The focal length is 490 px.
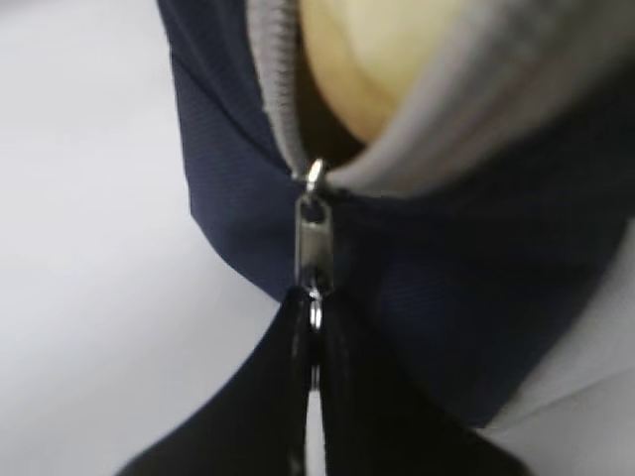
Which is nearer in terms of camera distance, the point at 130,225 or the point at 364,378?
the point at 364,378

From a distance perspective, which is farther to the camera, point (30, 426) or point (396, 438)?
point (30, 426)

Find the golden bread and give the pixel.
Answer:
[376, 59]

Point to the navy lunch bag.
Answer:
(476, 297)

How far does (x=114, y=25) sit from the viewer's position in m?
0.343

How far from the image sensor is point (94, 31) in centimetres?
34.0

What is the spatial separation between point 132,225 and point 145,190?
21 mm

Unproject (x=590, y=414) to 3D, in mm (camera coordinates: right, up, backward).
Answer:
(82, -59, -149)

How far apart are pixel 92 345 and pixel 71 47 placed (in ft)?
0.767

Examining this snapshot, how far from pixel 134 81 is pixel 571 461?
28.4cm

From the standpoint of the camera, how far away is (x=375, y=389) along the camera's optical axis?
76 millimetres

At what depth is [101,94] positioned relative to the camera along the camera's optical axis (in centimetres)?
28.8

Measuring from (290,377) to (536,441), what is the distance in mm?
104

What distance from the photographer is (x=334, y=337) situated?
9.3 cm

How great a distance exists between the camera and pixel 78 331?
185 mm

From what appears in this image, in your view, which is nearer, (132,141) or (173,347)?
(173,347)

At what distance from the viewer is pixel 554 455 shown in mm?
143

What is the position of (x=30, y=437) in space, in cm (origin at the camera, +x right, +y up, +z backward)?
(-9.5, -7.1, -16.0)

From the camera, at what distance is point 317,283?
11.4cm
